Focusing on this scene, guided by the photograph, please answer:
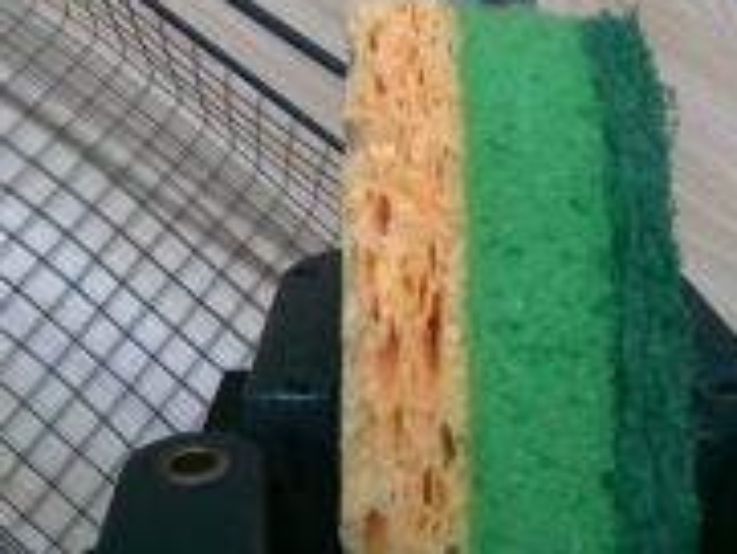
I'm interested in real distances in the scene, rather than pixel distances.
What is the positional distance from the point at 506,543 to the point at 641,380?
16mm

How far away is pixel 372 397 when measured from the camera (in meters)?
0.07

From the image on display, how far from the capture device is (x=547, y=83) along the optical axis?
7.5 centimetres

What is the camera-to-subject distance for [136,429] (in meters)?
0.29

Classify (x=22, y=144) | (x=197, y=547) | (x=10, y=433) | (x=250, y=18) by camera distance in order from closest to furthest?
(x=197, y=547) < (x=10, y=433) < (x=22, y=144) < (x=250, y=18)

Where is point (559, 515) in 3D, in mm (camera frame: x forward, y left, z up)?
(66, -14, -18)

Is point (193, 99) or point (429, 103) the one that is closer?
point (429, 103)

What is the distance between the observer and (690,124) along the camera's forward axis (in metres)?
0.37

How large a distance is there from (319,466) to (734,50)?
0.37 meters

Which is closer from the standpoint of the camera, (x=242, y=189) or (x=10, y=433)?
(x=10, y=433)

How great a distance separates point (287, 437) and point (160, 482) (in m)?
0.01

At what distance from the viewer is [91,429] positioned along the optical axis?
0.952 feet

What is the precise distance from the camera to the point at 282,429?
0.08 m

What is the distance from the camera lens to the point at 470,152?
73 millimetres

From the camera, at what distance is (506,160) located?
0.237ft

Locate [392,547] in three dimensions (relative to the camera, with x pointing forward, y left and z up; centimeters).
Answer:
(6.7, -0.2, -2.0)

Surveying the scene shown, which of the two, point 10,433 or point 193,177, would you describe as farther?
point 193,177

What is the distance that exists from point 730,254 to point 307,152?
177 mm

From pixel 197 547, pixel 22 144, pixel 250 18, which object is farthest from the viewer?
pixel 250 18

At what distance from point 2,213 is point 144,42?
8.3 centimetres

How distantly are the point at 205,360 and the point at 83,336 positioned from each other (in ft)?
0.13

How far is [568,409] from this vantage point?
0.219 ft

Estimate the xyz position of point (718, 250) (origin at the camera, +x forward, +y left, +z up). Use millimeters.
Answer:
(357, -144, 11)
